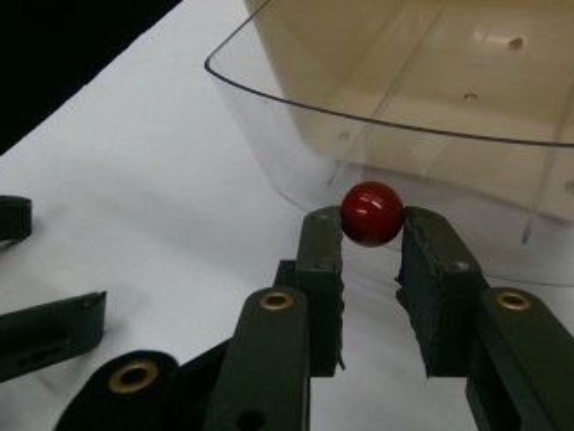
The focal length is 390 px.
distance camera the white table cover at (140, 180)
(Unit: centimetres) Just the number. 22
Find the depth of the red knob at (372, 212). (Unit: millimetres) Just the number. 97
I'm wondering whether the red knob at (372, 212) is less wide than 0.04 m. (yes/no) Yes
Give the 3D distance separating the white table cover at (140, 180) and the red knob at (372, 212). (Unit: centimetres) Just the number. 17
